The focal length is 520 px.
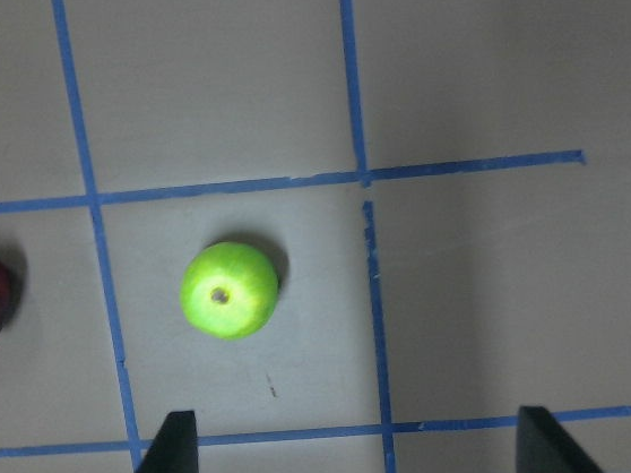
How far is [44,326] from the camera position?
48.3cm

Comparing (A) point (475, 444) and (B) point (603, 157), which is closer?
(B) point (603, 157)

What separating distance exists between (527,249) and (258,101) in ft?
0.868

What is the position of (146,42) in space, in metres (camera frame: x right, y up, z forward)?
(-0.141, 0.162, 0.435)

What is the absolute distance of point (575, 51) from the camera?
42.7 cm

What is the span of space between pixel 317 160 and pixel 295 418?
240mm

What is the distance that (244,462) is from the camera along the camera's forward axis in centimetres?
50.2

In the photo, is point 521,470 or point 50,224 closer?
point 521,470

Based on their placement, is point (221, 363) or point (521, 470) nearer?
point (521, 470)

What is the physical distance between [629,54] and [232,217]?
0.356 meters

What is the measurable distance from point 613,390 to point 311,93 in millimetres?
380

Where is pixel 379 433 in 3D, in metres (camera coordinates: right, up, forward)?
(0.060, -0.185, 0.493)

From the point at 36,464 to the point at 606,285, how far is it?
55.7 centimetres

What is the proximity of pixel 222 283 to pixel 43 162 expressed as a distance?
0.200 metres

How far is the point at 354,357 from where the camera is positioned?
0.480 m

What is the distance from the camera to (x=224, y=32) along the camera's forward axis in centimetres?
43.2

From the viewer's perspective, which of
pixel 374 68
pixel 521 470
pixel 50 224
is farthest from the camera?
pixel 50 224

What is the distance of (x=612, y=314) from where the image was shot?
18.32 inches

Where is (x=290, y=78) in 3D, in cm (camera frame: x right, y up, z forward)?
(-2.1, 13.2, 43.7)

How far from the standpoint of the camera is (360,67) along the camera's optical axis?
434 mm

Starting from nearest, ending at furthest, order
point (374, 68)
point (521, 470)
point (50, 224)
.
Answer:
point (521, 470)
point (374, 68)
point (50, 224)

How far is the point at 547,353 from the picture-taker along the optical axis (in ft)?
1.554

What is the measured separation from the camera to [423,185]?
0.450 meters
